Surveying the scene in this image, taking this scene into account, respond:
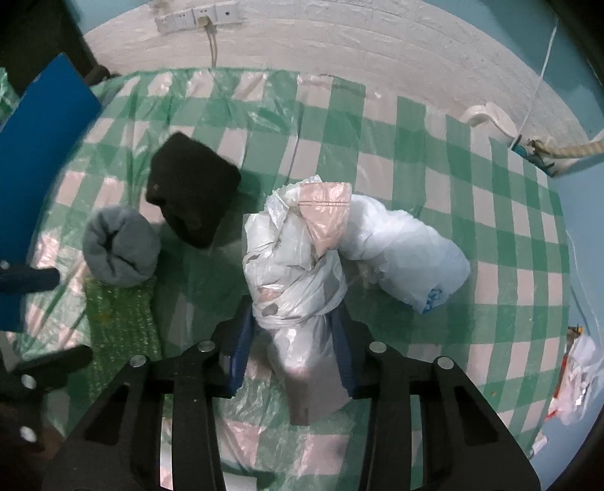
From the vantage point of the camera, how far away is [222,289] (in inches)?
5.68

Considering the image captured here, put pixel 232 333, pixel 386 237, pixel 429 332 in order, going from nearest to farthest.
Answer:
pixel 232 333 → pixel 386 237 → pixel 429 332

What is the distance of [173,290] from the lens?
0.466ft

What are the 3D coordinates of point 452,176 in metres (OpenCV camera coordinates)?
(0.138, -0.058, 0.161)

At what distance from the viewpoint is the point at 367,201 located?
127 mm

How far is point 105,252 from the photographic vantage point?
0.350 feet

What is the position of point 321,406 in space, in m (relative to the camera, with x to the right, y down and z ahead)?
(0.014, 0.081, 0.095)

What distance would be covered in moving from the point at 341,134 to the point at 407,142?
0.188 ft

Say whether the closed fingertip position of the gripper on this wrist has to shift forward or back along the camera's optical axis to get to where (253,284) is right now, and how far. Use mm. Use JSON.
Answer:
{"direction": "back", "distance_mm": 26}

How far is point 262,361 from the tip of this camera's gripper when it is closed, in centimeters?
4.2

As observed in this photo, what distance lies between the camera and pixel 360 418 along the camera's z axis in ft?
0.39

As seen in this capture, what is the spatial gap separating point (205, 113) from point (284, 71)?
0.08m

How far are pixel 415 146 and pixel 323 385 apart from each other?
186 millimetres

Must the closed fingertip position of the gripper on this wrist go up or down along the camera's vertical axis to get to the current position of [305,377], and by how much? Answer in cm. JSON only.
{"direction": "down", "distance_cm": 2.1}

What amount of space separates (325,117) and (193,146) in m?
0.11

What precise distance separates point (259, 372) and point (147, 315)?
3.23 inches

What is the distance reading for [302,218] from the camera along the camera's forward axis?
10.2 cm

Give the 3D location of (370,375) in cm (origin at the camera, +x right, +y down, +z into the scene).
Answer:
(2.6, 4.4, 6.7)

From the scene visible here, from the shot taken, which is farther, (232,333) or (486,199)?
(486,199)

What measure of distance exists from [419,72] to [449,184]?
607 millimetres

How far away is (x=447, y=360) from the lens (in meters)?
0.06

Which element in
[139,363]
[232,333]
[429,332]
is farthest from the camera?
[429,332]

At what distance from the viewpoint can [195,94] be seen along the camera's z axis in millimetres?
174

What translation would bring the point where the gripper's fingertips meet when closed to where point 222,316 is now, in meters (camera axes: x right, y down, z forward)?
(-0.046, 0.010, 0.010)

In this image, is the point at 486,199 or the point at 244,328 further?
the point at 486,199

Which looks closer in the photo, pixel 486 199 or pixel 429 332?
pixel 429 332

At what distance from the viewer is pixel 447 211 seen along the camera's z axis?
15.7 centimetres
